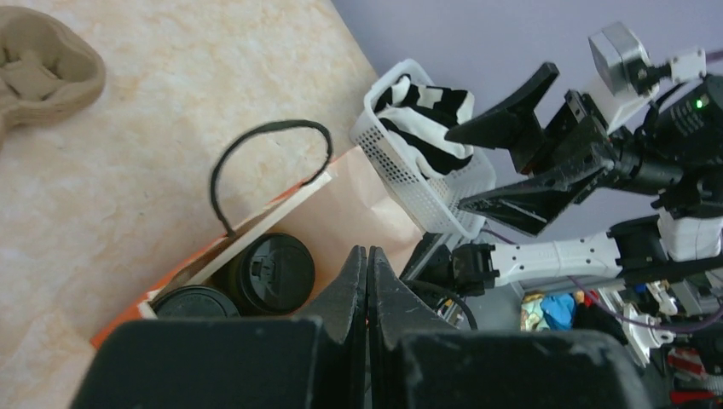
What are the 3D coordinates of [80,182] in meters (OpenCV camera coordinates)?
(-0.325, -0.025, 0.413)

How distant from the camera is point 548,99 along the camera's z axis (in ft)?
2.546

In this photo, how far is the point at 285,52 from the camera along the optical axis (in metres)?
0.704

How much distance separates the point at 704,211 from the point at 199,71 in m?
0.673

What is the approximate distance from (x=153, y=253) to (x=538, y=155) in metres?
0.448

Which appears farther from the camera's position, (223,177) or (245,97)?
(245,97)

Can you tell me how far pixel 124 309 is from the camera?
0.396m

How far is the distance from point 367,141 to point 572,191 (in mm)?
451

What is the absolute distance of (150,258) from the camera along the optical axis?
0.434 meters

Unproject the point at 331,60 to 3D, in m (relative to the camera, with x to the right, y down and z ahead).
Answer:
(-0.078, -0.310, 0.789)

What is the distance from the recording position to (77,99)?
37.8 centimetres

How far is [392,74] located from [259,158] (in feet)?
1.075

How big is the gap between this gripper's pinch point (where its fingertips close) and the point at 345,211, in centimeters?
23.1

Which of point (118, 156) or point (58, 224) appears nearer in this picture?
point (58, 224)

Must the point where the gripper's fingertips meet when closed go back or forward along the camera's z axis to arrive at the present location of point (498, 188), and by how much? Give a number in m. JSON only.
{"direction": "forward", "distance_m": 0.175}

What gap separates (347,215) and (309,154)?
12.00 inches

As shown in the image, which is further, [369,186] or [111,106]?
[111,106]

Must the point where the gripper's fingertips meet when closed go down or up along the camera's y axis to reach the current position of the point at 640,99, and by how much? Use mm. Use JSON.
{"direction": "up", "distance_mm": 101}

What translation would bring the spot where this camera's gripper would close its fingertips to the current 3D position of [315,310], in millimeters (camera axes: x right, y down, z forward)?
(-12, 4, -68)

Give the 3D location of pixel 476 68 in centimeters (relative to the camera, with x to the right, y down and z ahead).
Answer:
(24.4, -30.6, 82.6)

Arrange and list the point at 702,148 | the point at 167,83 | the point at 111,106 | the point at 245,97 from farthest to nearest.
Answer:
the point at 245,97, the point at 167,83, the point at 111,106, the point at 702,148

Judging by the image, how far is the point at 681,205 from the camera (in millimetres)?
375

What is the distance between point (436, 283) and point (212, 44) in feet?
1.895

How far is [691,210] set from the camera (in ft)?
1.266

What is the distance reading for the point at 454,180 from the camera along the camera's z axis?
91.2cm

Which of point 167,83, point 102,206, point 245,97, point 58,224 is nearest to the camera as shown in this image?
point 58,224

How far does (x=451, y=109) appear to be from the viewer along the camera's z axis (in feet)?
2.589
